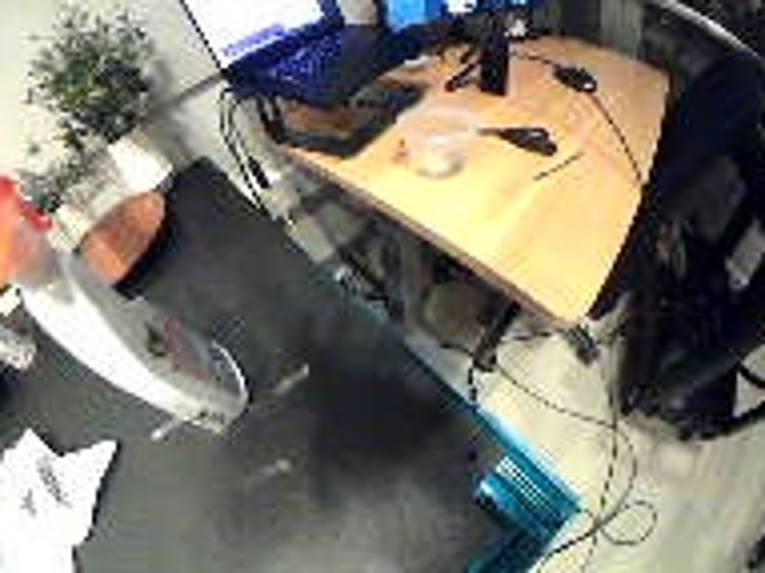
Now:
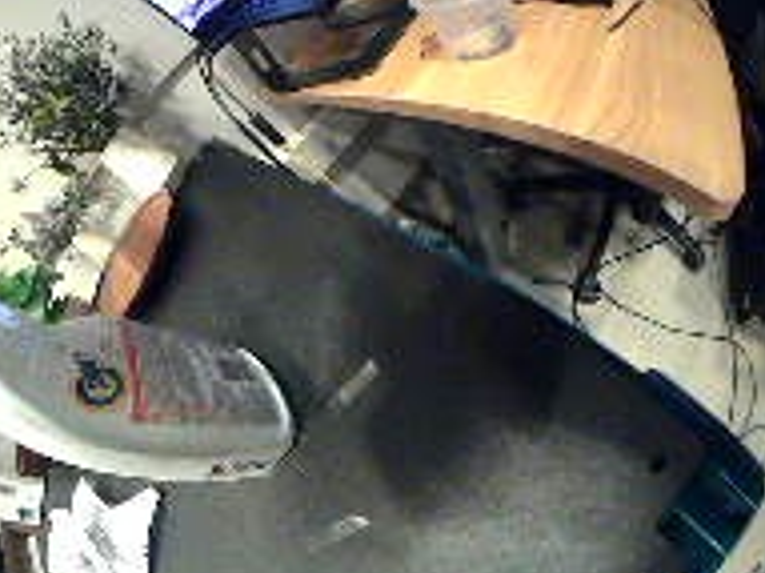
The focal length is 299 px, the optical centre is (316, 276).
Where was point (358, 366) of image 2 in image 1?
[298, 366]
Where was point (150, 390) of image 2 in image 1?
[179, 353]
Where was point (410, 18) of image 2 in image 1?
[395, 122]
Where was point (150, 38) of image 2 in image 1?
[183, 54]
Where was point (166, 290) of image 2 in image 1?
[146, 280]
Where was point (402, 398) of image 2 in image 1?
[322, 391]
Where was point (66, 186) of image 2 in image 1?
[69, 158]
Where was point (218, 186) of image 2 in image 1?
[206, 207]
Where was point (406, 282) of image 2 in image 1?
[337, 322]
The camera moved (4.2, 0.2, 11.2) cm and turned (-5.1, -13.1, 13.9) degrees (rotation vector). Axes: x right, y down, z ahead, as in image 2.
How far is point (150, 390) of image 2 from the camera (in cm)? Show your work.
Match in image 1: (179, 353)
Lens distortion: too large to triangulate
Depth by eye ≈ 13.2 cm
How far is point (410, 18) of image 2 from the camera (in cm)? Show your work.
Match in image 1: (395, 122)
Lens distortion: too large to triangulate
Depth by eye ≈ 38.3 cm
